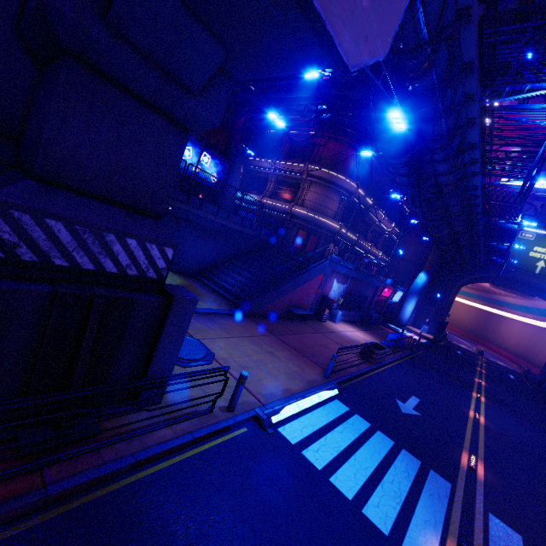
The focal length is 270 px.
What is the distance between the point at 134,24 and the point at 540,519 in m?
15.1

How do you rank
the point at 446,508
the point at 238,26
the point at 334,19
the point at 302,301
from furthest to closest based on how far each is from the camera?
the point at 302,301 > the point at 446,508 > the point at 238,26 > the point at 334,19

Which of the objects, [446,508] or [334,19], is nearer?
[334,19]

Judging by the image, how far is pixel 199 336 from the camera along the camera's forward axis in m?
10.6

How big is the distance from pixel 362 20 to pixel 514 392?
32017mm

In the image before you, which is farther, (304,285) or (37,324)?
(304,285)

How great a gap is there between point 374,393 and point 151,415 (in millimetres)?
9846

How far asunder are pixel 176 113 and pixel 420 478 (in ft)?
35.9

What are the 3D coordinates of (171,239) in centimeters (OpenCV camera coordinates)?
(-218, -73, 588)

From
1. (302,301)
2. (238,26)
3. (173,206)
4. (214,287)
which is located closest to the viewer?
(238,26)

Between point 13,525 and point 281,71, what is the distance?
303 inches

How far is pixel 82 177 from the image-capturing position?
456 centimetres

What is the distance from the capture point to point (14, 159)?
5.18 m

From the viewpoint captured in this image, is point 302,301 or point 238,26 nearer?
point 238,26

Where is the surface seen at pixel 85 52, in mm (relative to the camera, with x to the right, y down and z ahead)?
(-2744, -3231, 4000)

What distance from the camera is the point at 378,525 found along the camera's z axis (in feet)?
18.6

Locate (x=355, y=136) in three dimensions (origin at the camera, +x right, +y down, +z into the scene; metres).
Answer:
(8.41, -13.89, 27.88)

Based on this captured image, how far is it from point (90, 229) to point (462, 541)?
10.1 meters

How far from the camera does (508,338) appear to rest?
5319 centimetres

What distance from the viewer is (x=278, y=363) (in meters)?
11.1

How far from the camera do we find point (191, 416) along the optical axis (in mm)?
6285

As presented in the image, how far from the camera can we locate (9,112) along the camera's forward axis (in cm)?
513

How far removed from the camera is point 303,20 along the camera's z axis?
347 cm
